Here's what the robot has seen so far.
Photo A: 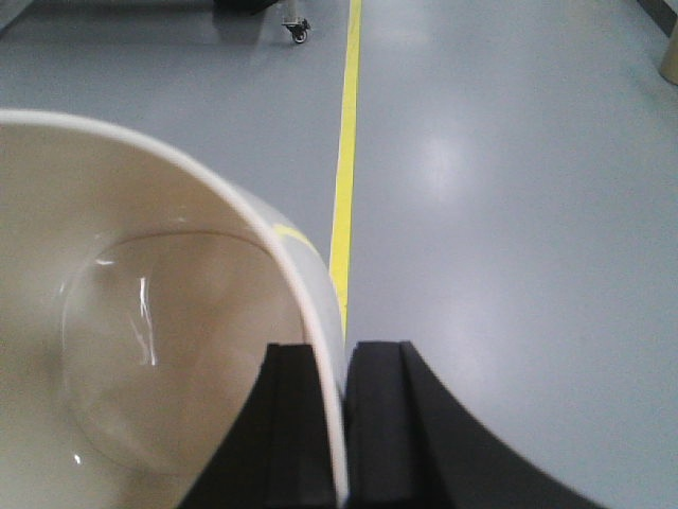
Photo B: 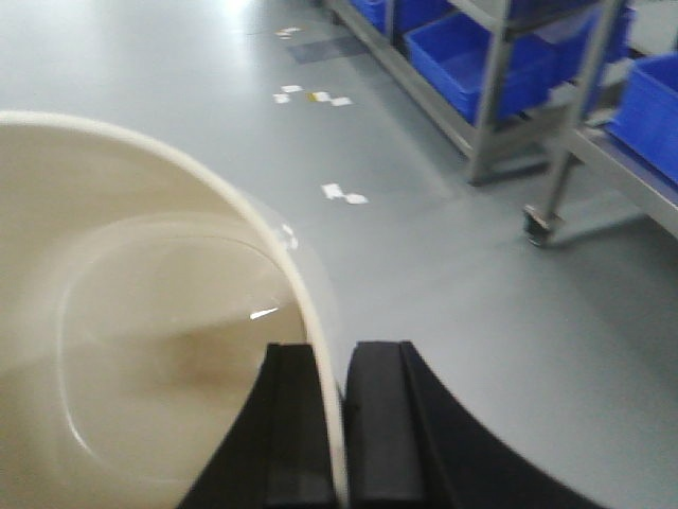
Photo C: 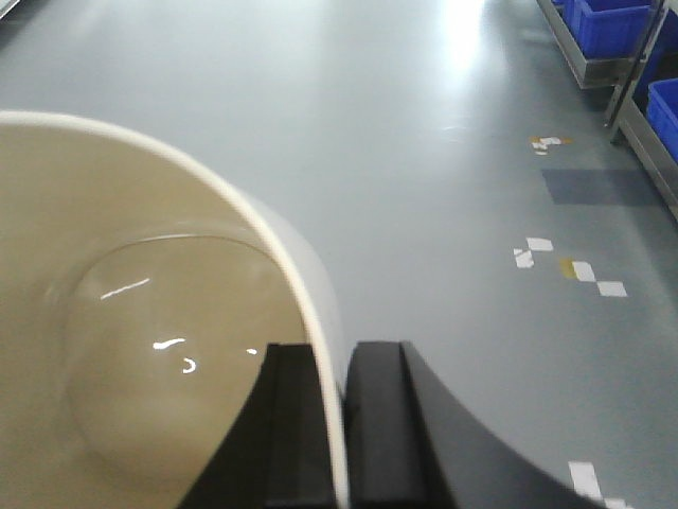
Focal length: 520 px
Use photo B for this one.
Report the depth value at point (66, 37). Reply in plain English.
Measured from the camera, point (66, 37) is 96.8 inches away.
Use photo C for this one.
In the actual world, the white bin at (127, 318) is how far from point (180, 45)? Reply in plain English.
Measured in 3D, the distance from the white bin at (127, 318) to point (180, 45) is 100.7 inches.
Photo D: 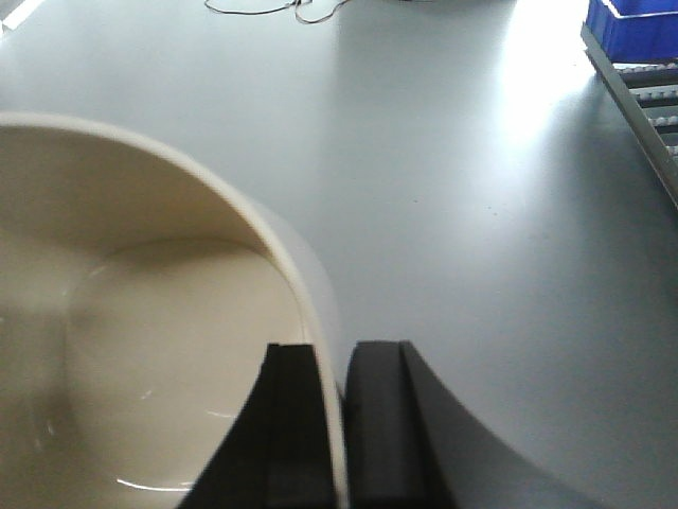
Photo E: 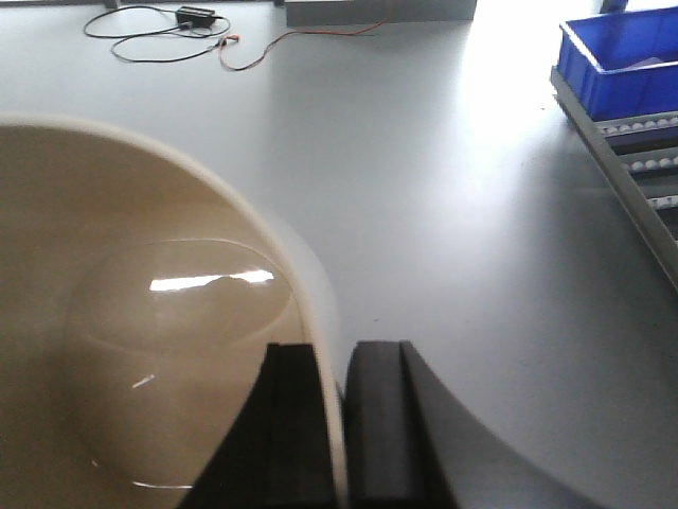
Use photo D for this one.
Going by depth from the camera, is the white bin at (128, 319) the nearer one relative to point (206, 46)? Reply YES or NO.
YES.
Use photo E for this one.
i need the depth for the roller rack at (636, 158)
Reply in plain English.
The distance between the lens and the roller rack at (636, 158) is 60.5 inches.
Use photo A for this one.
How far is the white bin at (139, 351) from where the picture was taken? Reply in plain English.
Seen from the camera, the white bin at (139, 351) lies at a depth of 8.0 inches.
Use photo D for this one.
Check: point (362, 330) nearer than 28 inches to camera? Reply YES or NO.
NO.
